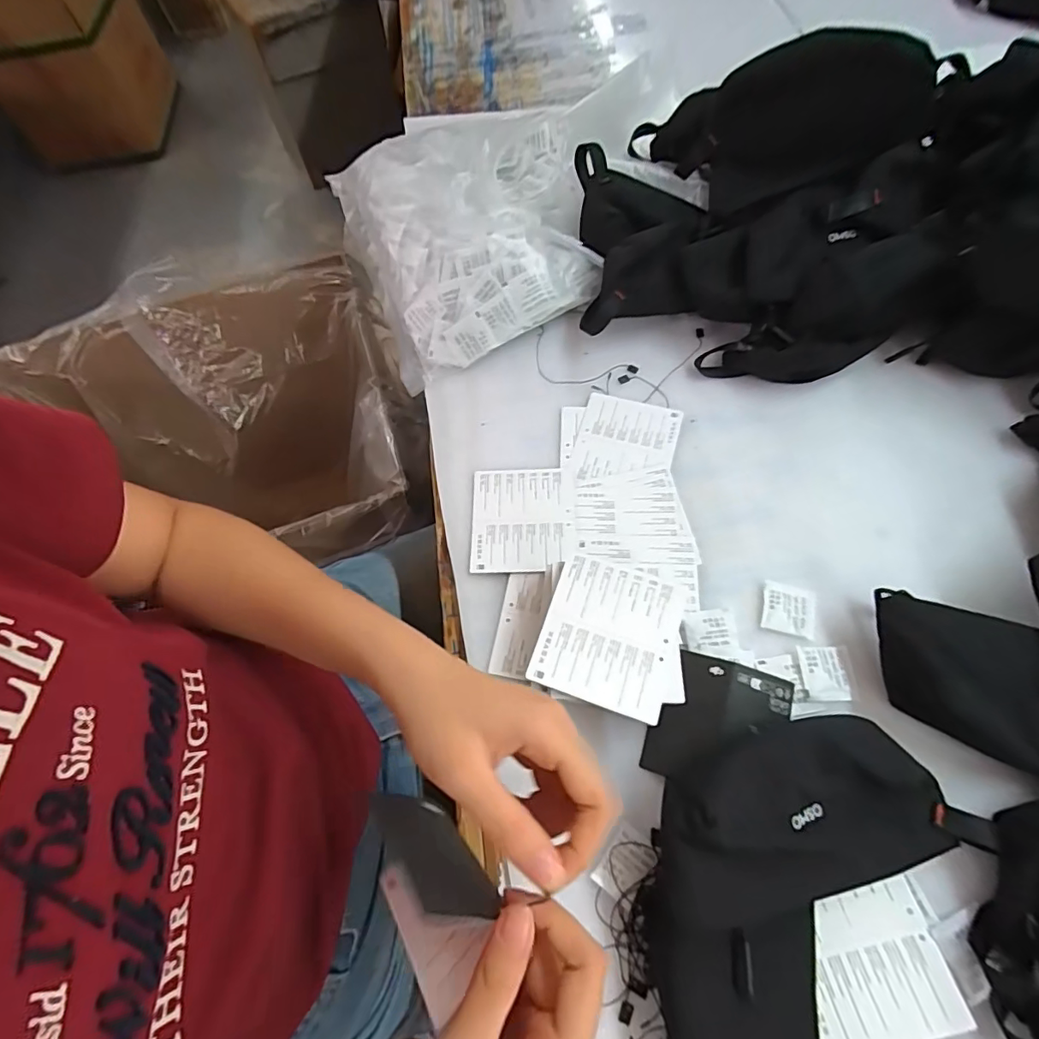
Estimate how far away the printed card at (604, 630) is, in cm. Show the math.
Edges: (540, 629), (680, 679)
Real size ≈ 10.5 cm
Apparent size = √((680 − 540)² + (679 − 629)²) = 149 px
Focal length ≈ 520 px
Distance = focal length × real size / apparent size = 520 × 10.5 / 149 = 36.6 cm
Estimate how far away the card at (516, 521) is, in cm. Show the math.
Edges: (471, 521), (573, 521)
Real size ≈ 9.1 cm
Apparent size = 573 − 471 = 102 px
Distance = focal length × real size / apparent size = 520 × 9.1 / 102 = 46.4 cm
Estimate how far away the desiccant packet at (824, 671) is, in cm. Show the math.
Edges: (800, 675), (848, 675)
Real size ≈ 3.6 cm
Apparent size = 848 − 800 = 48 px
Distance = focal length × real size / apparent size = 520 × 3.6 / 48 = 39.0 cm
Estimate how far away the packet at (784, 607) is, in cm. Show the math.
Edges: (765, 582), (813, 640)
Real size ≈ 6.1 cm
Apparent size = √((813 − 765)² + (640 − 582)²) = 75 px
Distance = focal length × real size / apparent size = 520 × 6.1 / 75 = 42.3 cm
